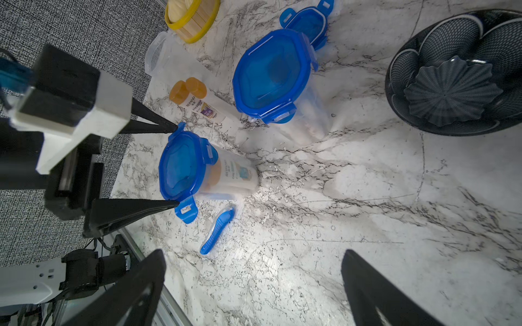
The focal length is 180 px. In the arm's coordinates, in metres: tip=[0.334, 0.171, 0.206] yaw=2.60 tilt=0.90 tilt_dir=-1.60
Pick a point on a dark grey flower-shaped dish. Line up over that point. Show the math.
Dark grey flower-shaped dish: pixel (451, 84)
Going straight down, the gripper lands at: (328, 234)
Error right in the picture ≈ 0.152 m
Error up in the picture ≈ 0.155 m
Picture right, in the arm's axes = (cos(yaw), sin(yaw)) = (cos(2.60), sin(2.60)) = (-0.857, 0.516)
Picture up, in the arm's axes = (-sin(yaw), cos(yaw)) = (-0.516, -0.857)
Move = error right × picture right + error up × picture up = 0.152 × (-0.857, 0.516) + 0.155 × (-0.516, -0.857) = (-0.210, -0.054) m
Goal = tip + move = (0.334, 0.171) + (-0.210, -0.054) = (0.124, 0.117) m
Distance to move = √((-0.210)² + (-0.054)²) = 0.217 m
Lined up already (within 0.02 m)? 0.217 ≥ 0.02, so no
